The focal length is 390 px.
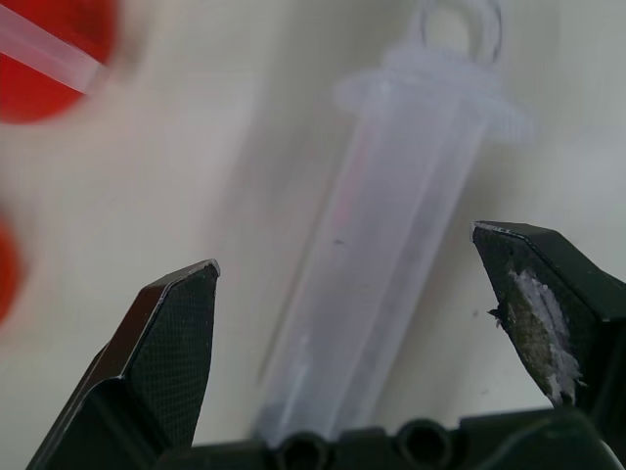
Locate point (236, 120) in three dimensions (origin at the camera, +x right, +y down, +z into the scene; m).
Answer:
(-0.028, -0.044, 0.148)

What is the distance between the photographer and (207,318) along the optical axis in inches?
3.78

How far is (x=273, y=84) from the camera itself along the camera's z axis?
0.474 ft

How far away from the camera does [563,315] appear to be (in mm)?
67

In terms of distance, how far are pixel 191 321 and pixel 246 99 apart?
3.70 inches

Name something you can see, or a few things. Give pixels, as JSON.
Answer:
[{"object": "clear barrel", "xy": [391, 255]}]

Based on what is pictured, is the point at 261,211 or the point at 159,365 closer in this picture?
the point at 159,365

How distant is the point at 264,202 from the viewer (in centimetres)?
14.5

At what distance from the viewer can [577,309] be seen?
64 mm

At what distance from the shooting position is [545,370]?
74 millimetres

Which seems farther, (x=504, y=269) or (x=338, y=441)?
(x=504, y=269)

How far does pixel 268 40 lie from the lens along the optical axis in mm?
145

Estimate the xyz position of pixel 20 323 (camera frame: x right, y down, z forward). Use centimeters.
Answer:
(-13.1, 4.1, 17.3)

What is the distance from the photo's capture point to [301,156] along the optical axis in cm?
14.1

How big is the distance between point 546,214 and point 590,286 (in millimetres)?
63

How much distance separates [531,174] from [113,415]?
12.6 centimetres

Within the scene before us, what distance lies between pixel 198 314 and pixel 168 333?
1.6 centimetres

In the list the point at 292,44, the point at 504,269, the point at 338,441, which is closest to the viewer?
the point at 338,441
